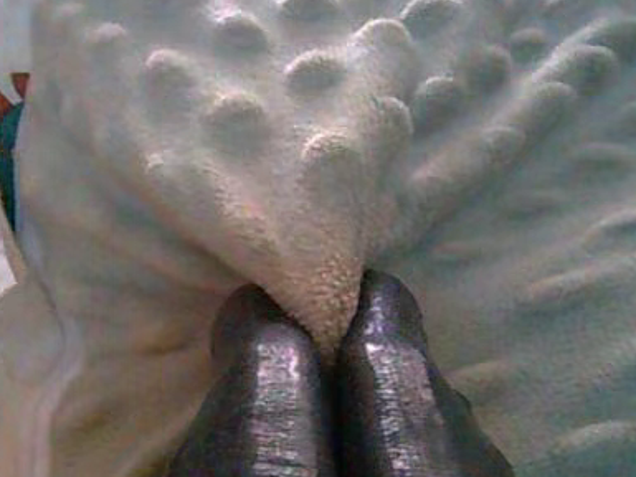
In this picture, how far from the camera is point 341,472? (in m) approx. 0.06 metres
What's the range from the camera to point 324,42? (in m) approx. 0.11 metres
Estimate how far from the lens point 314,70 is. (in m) approx. 0.11 metres
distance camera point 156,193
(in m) approx. 0.09 metres
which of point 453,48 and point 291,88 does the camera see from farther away point 453,48
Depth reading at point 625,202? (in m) approx. 0.12 metres
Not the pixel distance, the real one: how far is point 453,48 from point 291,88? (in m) approx. 0.04 metres
